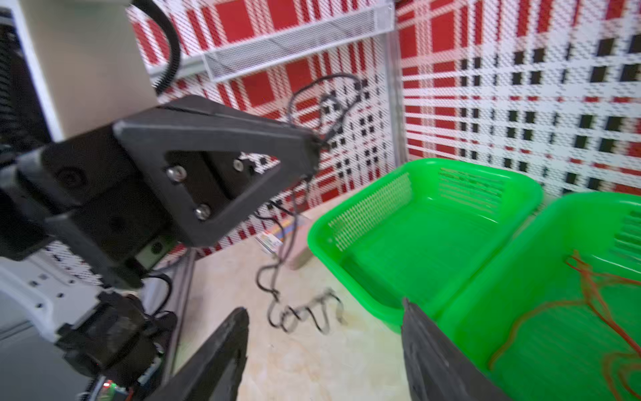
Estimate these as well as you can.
> What depth does the camera see the surface at [503, 265] at in centimetres?
27.8 centimeters
> Which is closer: the surface at [468, 197], the surface at [173, 147]?
The surface at [173, 147]
> From where the camera sits, does the surface at [524, 149] lie nearer than the surface at [306, 344]?
No
> Along the viewing direction, how far away is the surface at [569, 57] in centimetres?
35.6 centimeters
> The surface at [126, 202] is how far from the camera in centimetres?
10.2 centimeters
